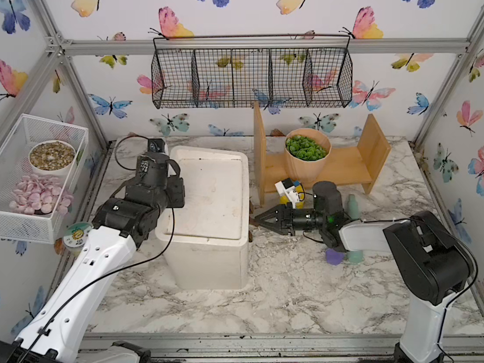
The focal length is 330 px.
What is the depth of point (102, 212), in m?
0.522
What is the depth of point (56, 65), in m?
0.948
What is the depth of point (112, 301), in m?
0.871
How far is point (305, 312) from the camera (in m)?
0.853
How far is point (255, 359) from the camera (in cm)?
79.0
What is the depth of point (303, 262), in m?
0.938
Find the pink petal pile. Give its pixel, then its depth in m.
(33, 193), 0.636 m
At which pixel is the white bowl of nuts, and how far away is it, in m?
(49, 157), 0.736 m
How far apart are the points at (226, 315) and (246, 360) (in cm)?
11.5
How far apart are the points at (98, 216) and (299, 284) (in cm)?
58.4
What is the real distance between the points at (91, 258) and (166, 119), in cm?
81.0
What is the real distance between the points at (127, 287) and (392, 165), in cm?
94.3
